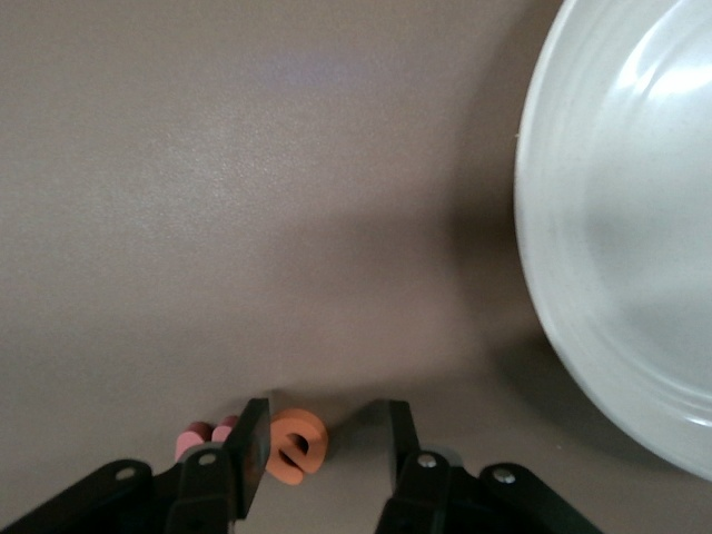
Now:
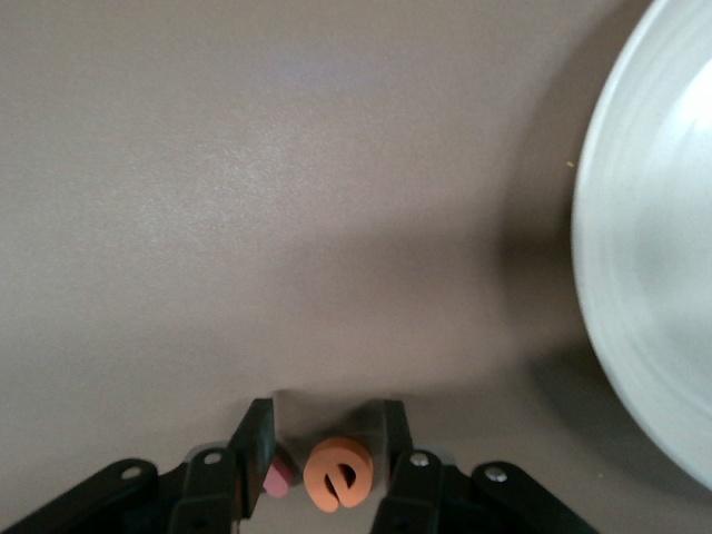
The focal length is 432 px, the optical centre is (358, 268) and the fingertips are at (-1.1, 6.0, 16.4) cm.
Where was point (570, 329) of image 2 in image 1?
[523, 313]
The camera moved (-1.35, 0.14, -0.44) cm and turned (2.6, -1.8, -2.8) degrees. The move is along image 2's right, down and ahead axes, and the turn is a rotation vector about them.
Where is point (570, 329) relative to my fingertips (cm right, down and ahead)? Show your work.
Match in image 1: (523, 313)
Lens distortion: small
Without the rotation = (523, 313) rotated by (-2.6, 1.8, 2.8) degrees = (537, 342)
Disparity in x = 537 - 570 = -33 px
Pixels from centre = 537 - 358 = 179 px
Depth = (focal length * move right - pixels from centre * move ahead) / disparity = (432 * (-1.35) - 179 * (-0.44)) / (-33) = (-583.2 - (-78.76)) / (-33) = -504.44 / (-33) = 15.3 cm
Right of the camera = (x - centre x) * depth / focal length = (570 - 358) * 15.3 / 432 = 7.5 cm
Down from the camera = (y - centre y) * depth / focal length = (329 - 268) * 15.3 / 432 = 2.2 cm
Offset = (right, down, depth) - fingertips = (7.5, 2.2, 15.3) - (-1.1, 6.0, 16.4) = (8.6, -3.8, -1.1) cm
Between the fingers? no
